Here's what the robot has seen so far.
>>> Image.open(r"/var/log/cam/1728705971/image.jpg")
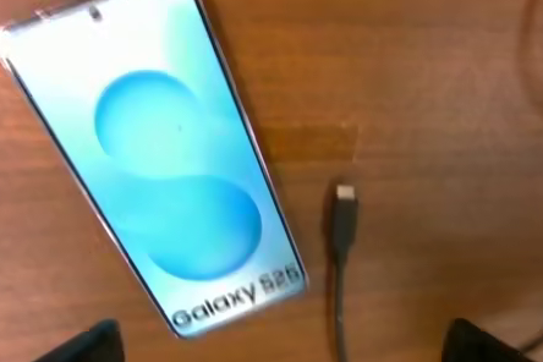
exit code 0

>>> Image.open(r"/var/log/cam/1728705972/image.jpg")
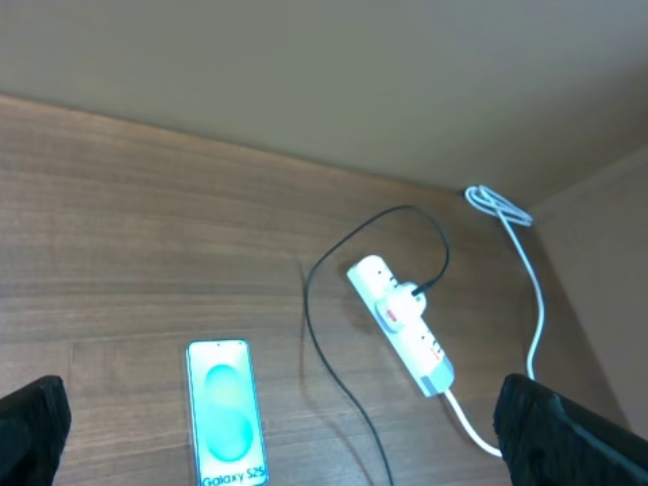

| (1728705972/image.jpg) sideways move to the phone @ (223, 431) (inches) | 2 to the left |
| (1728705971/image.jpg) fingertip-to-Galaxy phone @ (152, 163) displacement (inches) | 2 to the left, 1 up, 3 forward |
